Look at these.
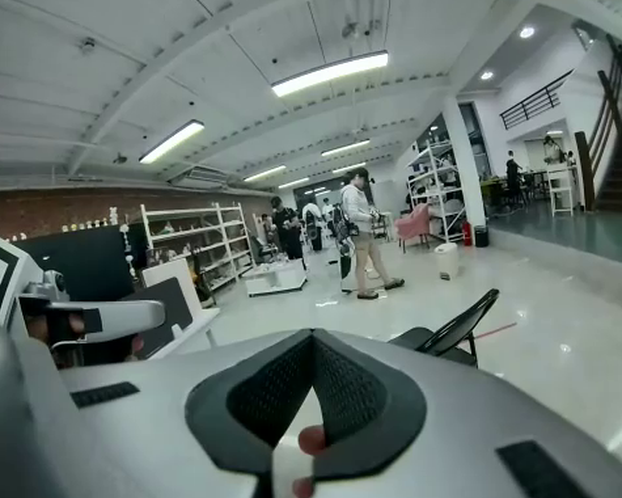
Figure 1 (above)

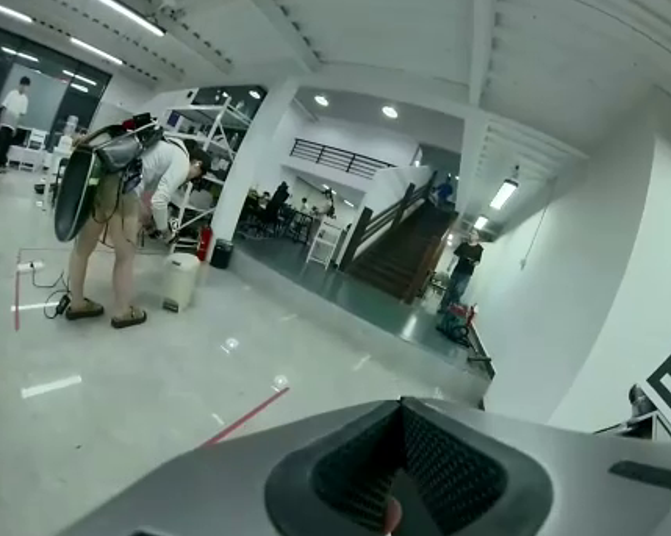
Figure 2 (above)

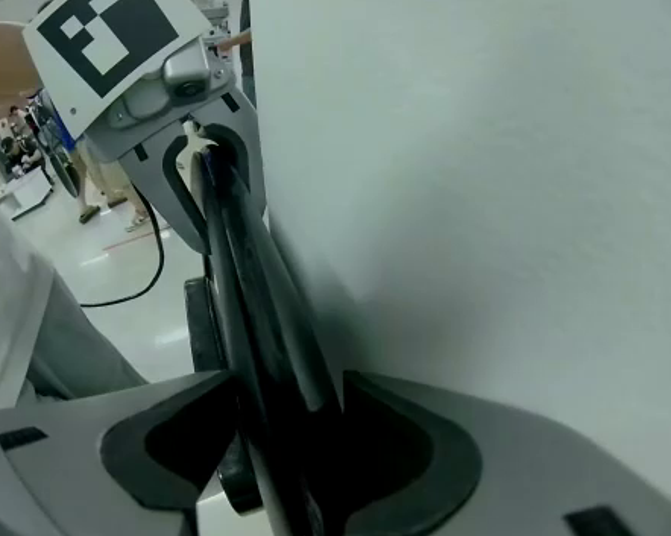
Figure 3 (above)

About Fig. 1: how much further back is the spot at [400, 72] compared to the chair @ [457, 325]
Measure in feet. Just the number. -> 5.2
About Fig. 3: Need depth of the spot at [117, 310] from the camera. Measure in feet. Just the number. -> 3.1
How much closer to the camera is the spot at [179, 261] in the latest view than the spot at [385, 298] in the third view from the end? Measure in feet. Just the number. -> 3.2
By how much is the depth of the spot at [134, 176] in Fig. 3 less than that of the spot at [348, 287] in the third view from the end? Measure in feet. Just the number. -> 8.7
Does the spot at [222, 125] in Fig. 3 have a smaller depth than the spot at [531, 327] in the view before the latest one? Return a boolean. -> true
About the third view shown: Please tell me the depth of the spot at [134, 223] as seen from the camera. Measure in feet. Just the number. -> 4.5
